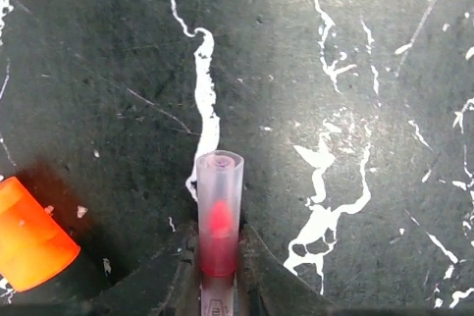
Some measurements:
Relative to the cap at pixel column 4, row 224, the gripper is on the right.
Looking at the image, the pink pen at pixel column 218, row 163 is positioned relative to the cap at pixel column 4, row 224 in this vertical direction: up.
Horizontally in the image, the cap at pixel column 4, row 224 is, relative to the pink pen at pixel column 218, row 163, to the left.
